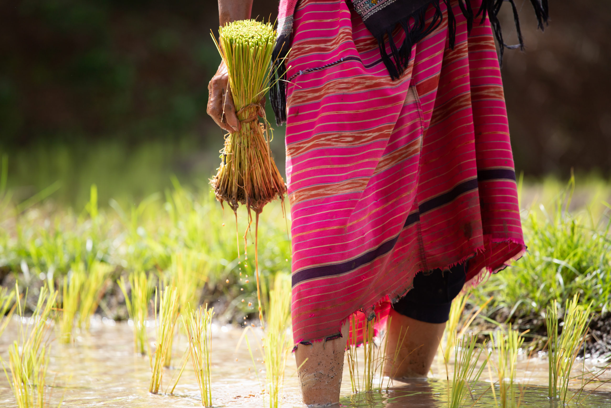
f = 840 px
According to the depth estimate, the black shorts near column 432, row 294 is 2.02 m from the camera.
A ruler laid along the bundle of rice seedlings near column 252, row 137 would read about 0.69 m.
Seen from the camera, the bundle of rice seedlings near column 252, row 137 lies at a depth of 1.88 m.
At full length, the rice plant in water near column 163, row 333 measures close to 0.25 m.
